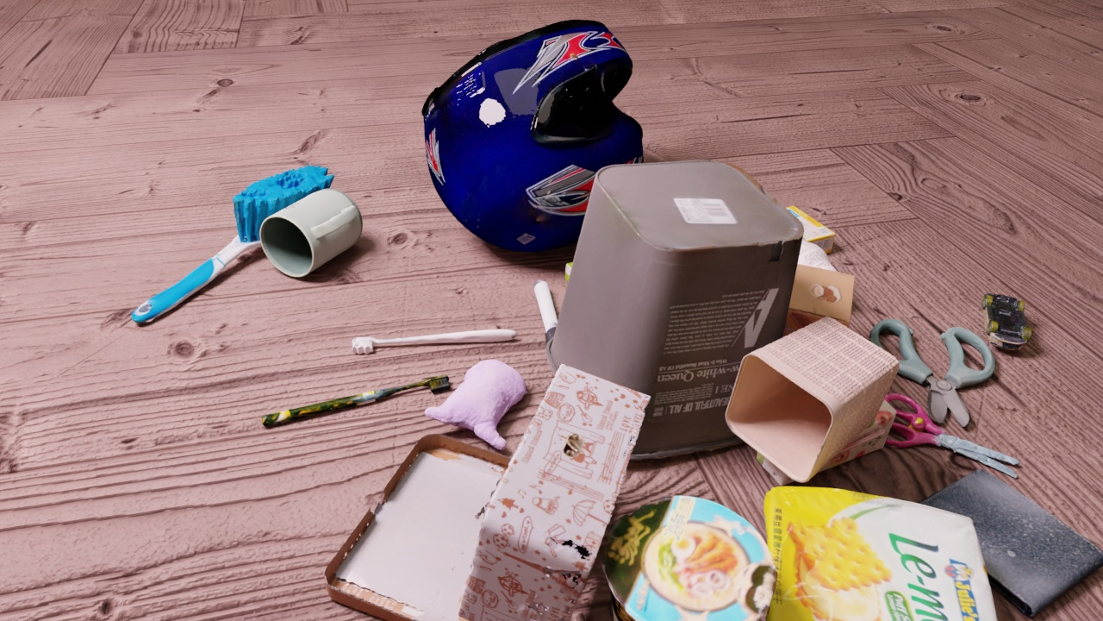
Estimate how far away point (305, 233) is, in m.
0.940
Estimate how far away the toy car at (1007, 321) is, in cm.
89.6
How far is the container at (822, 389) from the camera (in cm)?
67.3
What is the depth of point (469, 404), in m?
0.756
